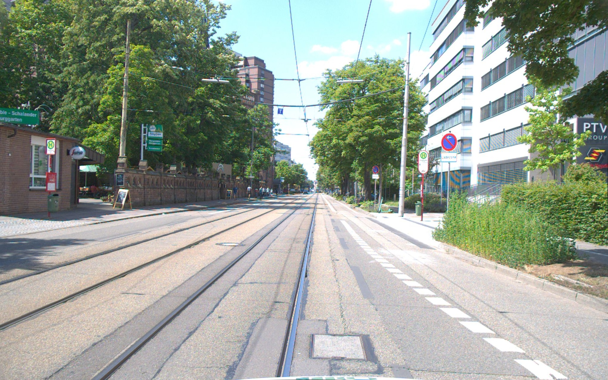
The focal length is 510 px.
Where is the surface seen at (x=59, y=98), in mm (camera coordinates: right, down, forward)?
(-24950, -8383, 51169)

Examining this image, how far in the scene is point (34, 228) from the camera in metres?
17.5

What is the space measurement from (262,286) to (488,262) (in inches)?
234

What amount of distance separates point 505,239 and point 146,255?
8423mm

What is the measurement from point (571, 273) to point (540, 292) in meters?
1.26

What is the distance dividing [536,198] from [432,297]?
1445cm

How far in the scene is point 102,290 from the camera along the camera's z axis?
24.9ft

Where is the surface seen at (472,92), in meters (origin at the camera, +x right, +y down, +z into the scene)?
(17.42, -9.53, 54.36)

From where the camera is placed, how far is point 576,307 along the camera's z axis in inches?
301

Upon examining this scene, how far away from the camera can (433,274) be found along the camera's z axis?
998 centimetres

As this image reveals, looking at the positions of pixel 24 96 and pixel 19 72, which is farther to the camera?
pixel 24 96

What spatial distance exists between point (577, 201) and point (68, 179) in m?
22.5

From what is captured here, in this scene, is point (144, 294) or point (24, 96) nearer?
point (144, 294)

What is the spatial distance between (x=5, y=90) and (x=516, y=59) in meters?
49.6

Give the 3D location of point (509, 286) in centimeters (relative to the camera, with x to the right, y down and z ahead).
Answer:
(358, 170, 914)

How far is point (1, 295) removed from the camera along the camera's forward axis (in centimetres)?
694

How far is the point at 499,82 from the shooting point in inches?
1873

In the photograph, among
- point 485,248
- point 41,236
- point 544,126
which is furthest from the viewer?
point 544,126

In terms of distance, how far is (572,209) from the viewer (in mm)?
17553

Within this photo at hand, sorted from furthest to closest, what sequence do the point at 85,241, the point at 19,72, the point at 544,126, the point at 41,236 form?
the point at 19,72 → the point at 544,126 → the point at 41,236 → the point at 85,241

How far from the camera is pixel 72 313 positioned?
19.9 feet

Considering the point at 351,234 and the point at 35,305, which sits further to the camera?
the point at 351,234

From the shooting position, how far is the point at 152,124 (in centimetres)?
3455
